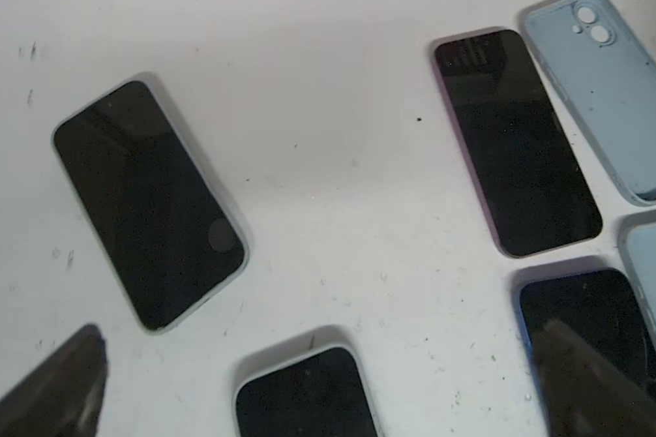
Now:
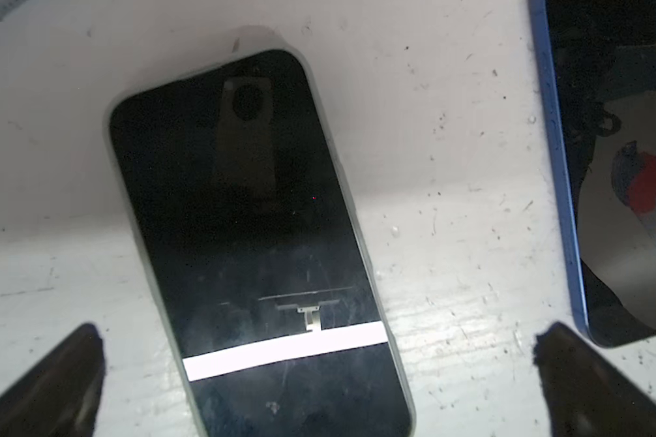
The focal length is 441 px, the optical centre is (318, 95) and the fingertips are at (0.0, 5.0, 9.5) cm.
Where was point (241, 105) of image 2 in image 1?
[315, 387]
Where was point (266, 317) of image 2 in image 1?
out of view
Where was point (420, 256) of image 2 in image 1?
out of view
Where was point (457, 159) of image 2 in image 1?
[472, 431]
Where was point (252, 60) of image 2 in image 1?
[322, 355]
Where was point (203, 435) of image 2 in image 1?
out of view
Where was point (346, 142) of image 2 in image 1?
[387, 413]
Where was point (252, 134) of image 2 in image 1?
[322, 408]
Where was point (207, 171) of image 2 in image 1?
out of view
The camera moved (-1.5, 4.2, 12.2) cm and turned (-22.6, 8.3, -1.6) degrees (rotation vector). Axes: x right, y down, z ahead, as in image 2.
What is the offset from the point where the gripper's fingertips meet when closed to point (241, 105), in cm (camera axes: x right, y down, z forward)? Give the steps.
Match in image 1: (315, 387)
Lens distortion: small, but non-square pixels can throw off triangulation
Depth ≈ 15.6 cm
Right of the camera = (x − centre x) × depth ÷ focal length = (241 − 318) × 15.6 ÷ 441 = -2.7 cm
Down from the camera = (y − centre y) × depth ÷ focal length = (105 − 95) × 15.6 ÷ 441 = 0.4 cm
Offset = (right, down, depth) − fingertips = (-2.7, 0.4, 15.6) − (0.0, 5.0, 9.5) = (-2.7, -4.6, 6.1) cm
Between the fingers? no
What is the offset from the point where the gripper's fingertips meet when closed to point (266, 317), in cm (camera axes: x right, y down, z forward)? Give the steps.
Match in image 1: out of view, so can't triangulate
Depth ≈ 15.6 cm
Right of the camera ≈ -1.8 cm
Down from the camera ≈ 7.4 cm
Offset = (right, down, depth) − fingertips = (-1.8, 7.4, 15.6) − (0.0, 5.0, 9.5) = (-1.8, 2.4, 6.1) cm
Between the fingers? no
